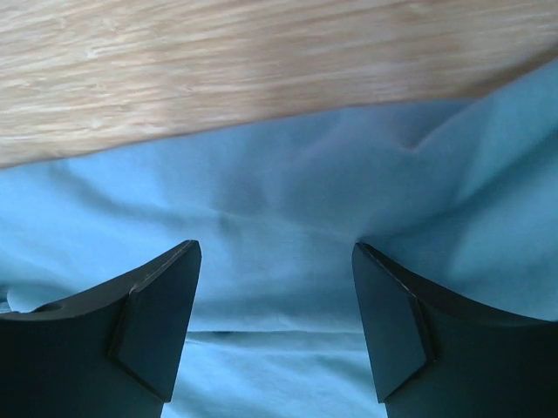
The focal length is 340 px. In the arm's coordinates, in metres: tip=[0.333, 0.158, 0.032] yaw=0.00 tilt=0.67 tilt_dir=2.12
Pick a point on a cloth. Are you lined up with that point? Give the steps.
Cloth: at (445, 183)
Spot straight below the gripper: (285, 238)
Gap right in the image ~ 0.064 m
Gap up in the image ~ 0.034 m
Image right, in the arm's axes = (cos(yaw), sin(yaw)) = (cos(0.00), sin(0.00)) = (1.000, 0.000)
Image up, in the arm's axes = (-sin(yaw), cos(yaw)) = (0.000, 1.000)
Move = gap right * image right + gap up * image up = 0.064 * (1.000, 0.000) + 0.034 * (0.000, 1.000) = (0.064, 0.034) m
Target = tip + move = (0.333, 0.158) + (0.064, 0.034) = (0.397, 0.192) m
Length of the move = sqrt(0.064**2 + 0.034**2) = 0.072 m
Lined up (within 0.02 m)? 0.072 >= 0.02, so no
